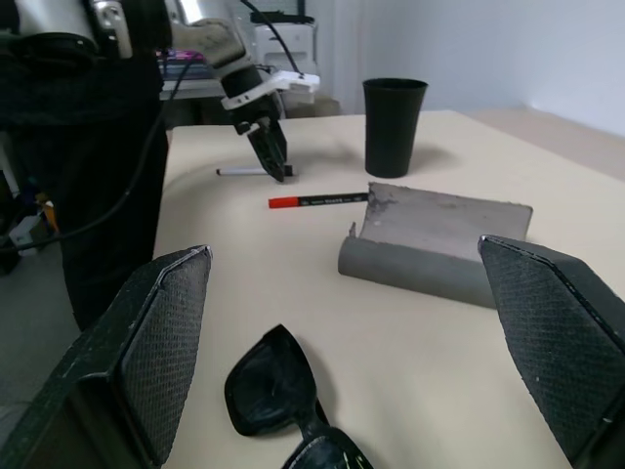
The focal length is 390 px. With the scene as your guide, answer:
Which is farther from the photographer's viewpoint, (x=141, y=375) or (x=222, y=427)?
(x=222, y=427)

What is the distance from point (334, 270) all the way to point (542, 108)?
27.35 inches

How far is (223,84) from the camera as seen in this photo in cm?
45.1

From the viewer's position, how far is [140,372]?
6.1 cm

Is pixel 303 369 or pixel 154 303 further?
pixel 303 369

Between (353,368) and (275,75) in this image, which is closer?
(353,368)

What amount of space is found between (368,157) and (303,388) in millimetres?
372

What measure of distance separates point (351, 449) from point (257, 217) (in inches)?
11.27

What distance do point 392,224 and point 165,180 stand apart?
1.087 ft

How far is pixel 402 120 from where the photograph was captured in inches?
18.75

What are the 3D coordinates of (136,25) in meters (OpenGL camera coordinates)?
(-0.159, 0.195, -0.354)

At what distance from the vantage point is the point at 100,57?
1.146 ft

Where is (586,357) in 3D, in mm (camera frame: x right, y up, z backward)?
(47, -20, -63)

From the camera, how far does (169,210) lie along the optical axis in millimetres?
453

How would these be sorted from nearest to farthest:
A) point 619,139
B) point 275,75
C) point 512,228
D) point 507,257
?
1. point 507,257
2. point 512,228
3. point 275,75
4. point 619,139

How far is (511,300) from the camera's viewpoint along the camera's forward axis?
0.284 ft

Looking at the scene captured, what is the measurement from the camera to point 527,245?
85 mm

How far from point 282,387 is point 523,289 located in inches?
6.58

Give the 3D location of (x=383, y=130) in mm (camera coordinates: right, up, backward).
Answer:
(96, 131, -483)

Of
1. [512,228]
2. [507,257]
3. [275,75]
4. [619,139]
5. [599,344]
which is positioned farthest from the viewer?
[619,139]

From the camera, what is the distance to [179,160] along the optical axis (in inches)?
24.26

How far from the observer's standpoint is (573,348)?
6.6 centimetres

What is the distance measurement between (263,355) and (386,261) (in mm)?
131
